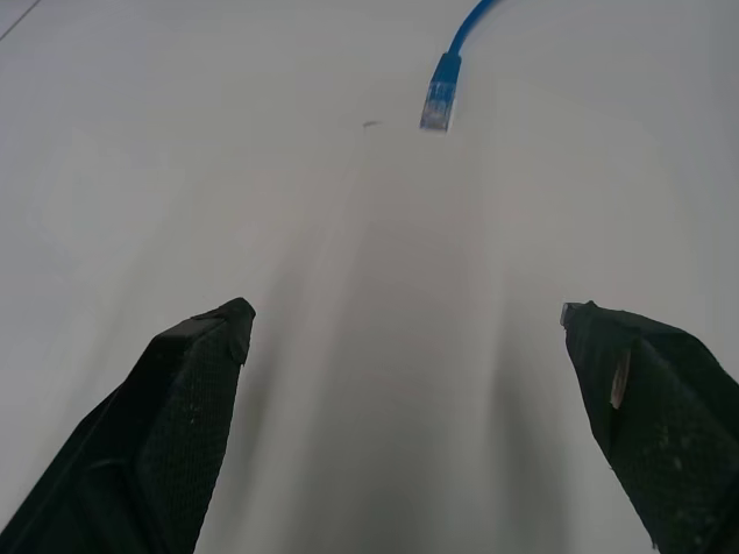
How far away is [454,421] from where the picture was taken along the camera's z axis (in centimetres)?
13.7

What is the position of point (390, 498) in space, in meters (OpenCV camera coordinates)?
(0.006, 0.062, 0.128)

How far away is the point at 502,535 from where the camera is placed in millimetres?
121

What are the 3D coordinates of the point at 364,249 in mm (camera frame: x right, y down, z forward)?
(-2, -10, 168)

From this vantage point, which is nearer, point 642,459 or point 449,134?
point 642,459

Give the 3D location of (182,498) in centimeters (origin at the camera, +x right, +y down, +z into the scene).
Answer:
(-2.8, 3.3, 6.8)

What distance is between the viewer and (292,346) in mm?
153

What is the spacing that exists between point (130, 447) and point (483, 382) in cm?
10.7

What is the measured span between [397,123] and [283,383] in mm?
118

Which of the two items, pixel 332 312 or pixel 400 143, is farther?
pixel 400 143

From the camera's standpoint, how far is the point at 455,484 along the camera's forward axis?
0.13 metres

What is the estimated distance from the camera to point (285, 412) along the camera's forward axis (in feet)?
0.47

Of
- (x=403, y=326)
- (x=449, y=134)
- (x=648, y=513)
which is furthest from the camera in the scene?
(x=449, y=134)

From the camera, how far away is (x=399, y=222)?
0.566 feet

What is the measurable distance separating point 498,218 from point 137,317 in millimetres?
135

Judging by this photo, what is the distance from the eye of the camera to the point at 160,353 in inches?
2.87

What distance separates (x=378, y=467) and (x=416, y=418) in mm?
18

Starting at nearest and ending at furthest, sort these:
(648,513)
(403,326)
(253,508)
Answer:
(648,513)
(253,508)
(403,326)

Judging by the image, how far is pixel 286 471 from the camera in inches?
5.24

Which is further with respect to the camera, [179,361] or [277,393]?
[277,393]

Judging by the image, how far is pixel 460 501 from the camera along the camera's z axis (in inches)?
4.97

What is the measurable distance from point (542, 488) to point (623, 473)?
0.06 meters
